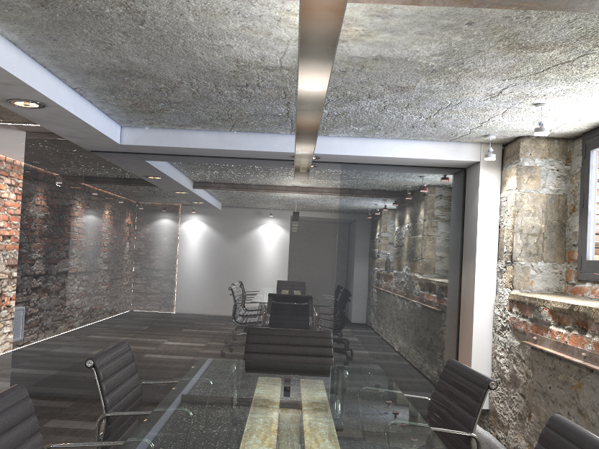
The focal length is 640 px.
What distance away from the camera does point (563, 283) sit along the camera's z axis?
443 cm

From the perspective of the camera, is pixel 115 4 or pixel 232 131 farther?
pixel 232 131

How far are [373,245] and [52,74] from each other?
2.76 metres

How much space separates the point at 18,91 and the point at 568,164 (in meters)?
3.52

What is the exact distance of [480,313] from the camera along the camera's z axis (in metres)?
4.75

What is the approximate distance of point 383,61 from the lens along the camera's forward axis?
2958 millimetres

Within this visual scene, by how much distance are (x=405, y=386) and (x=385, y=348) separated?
0.34 m

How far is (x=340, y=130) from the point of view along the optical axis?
4555 mm

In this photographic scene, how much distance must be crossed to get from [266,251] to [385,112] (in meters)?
1.70

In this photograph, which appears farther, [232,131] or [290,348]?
[232,131]

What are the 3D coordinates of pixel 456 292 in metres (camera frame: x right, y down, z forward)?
(1.25, 0.55, 5.13)

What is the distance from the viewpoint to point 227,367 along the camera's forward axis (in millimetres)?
2928

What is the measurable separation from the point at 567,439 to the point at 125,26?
2185mm

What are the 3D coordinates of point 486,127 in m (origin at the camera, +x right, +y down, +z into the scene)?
(1.23, -0.64, 4.29)

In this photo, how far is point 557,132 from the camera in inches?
170

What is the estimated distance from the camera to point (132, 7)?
2.42m

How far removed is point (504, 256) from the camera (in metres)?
4.59

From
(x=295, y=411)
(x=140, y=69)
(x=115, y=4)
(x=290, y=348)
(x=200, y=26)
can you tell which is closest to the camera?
(x=295, y=411)

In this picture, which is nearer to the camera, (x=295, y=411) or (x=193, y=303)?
(x=295, y=411)

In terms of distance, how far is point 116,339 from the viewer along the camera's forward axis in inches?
201

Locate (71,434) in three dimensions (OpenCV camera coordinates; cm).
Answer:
(-149, 137, 410)

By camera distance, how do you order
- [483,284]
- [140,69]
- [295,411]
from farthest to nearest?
[483,284], [140,69], [295,411]

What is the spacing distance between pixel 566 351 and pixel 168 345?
3001 millimetres
